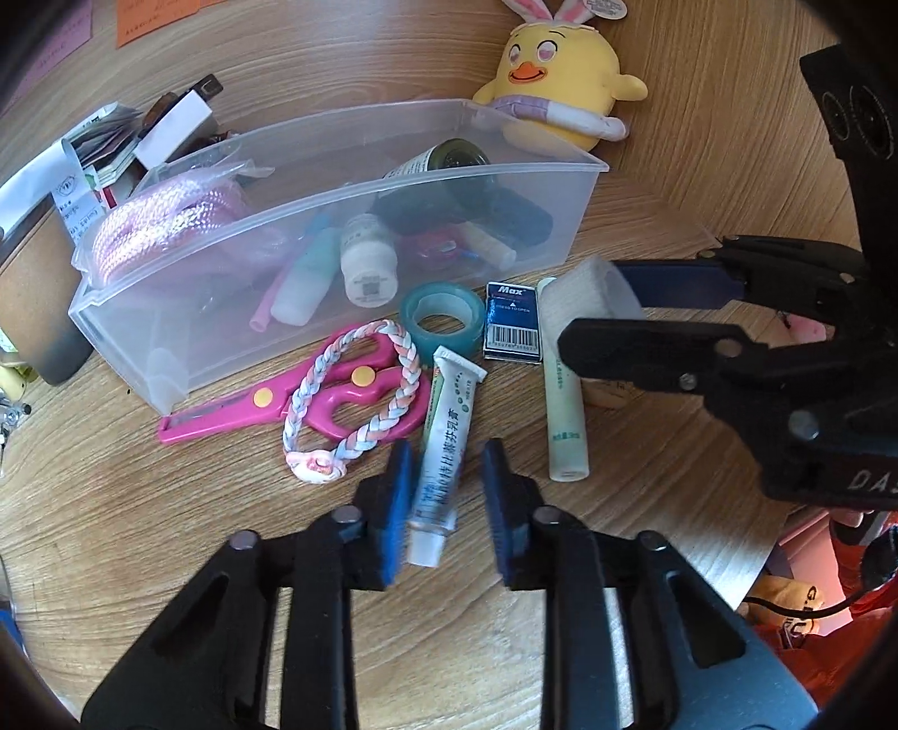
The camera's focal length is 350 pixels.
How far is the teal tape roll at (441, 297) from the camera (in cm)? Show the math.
True size ≈ 3.6 cm
Edge pixels: (407, 330), (484, 310)
Apparent size = sqrt((484 - 407)^2 + (330 - 310)^2) = 80 px
Distance = focal length * true size / apparent size = 350 * 3.6 / 80 = 15.8 cm
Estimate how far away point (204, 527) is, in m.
0.102
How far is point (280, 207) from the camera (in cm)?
9.8
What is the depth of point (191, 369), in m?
0.126
